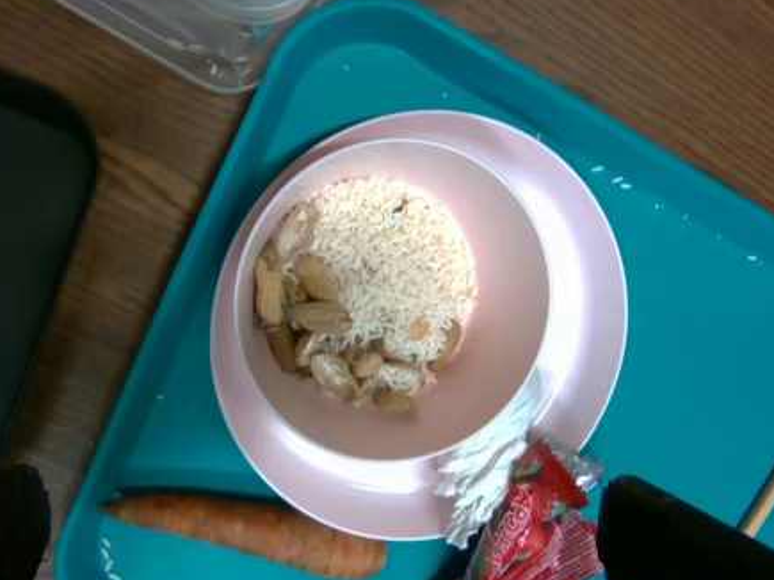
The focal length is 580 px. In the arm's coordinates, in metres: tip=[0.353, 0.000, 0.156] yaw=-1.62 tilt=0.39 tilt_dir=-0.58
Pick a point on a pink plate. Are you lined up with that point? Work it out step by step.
Pink plate: at (369, 497)
Spot straight below the gripper: (256, 342)
Offset right in the picture ≈ 0.054 m
Offset up in the picture ≈ -0.079 m
Picture right, in the arm's axes = (cos(yaw), sin(yaw)) = (cos(-1.62), sin(-1.62)) = (-0.049, -0.999)
Picture up, in the arm's axes = (-sin(yaw), cos(yaw)) = (0.999, -0.049)
Move = offset right * picture right + offset up * picture up = 0.054 * (-0.049, -0.999) + (-0.079) * (0.999, -0.049) = (-0.082, -0.050) m
New position = tip + move = (0.353, 0.000) + (-0.082, -0.050) = (0.271, -0.050) m
Distance to move = sqrt((-0.082)^2 + (-0.050)^2) = 0.096 m
Lined up (within 0.02 m)? 0.096 >= 0.02, so no
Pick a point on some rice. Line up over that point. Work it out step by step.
Rice: at (388, 241)
Spot straight below the gripper: (256, 342)
Offset right in the picture ≈ 0.057 m
Offset up in the picture ≈ 0.038 m
Picture right, in the arm's axes = (cos(yaw), sin(yaw)) = (cos(-1.62), sin(-1.62)) = (-0.049, -0.999)
Picture up, in the arm's axes = (-sin(yaw), cos(yaw)) = (0.999, -0.049)
Move = offset right * picture right + offset up * picture up = 0.057 * (-0.049, -0.999) + 0.038 * (0.999, -0.049) = (0.035, -0.059) m
New position = tip + move = (0.353, 0.000) + (0.035, -0.059) = (0.388, -0.059) m
Distance to move = sqrt(0.035^2 + (-0.059)^2) = 0.069 m
Lined up before the move (within 0.02 m)? 0.069 >= 0.02, so no
